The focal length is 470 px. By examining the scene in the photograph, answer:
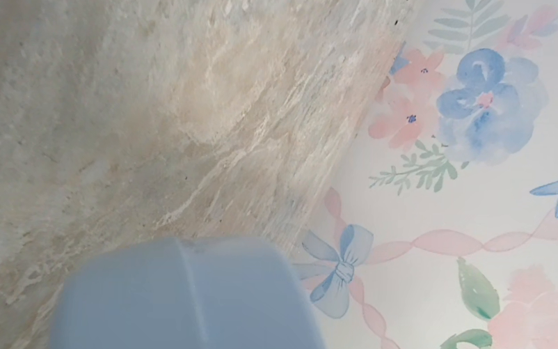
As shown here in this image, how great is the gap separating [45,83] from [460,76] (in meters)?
0.705

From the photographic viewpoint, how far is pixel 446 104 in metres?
0.747

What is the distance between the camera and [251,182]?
35.8cm

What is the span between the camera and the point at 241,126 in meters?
0.289

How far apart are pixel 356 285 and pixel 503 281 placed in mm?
206

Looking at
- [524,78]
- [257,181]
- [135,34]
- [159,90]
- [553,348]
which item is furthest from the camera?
[524,78]

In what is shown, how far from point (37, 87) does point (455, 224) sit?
2.233 feet

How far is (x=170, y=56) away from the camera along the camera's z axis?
0.617ft

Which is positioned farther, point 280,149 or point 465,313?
point 465,313

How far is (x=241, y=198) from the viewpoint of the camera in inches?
13.92

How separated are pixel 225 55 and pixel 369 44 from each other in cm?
30.5

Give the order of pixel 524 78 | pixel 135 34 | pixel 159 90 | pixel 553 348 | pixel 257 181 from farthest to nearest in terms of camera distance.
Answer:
pixel 524 78
pixel 553 348
pixel 257 181
pixel 159 90
pixel 135 34

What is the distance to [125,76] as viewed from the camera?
0.168 meters

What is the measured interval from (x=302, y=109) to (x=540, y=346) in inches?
20.58

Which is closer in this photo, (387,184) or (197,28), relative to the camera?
(197,28)

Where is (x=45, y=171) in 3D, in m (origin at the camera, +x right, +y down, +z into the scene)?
(-0.077, -0.001, 0.147)

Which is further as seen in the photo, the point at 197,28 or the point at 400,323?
the point at 400,323

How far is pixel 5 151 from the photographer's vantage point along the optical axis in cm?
12.9

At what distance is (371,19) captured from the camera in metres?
0.469

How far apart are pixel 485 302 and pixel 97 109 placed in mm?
676

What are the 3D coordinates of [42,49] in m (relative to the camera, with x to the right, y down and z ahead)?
(-0.066, -0.032, 0.129)

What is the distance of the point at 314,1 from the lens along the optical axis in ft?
1.022

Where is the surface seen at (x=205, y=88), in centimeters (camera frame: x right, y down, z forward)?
(-3.6, -3.7, 22.7)
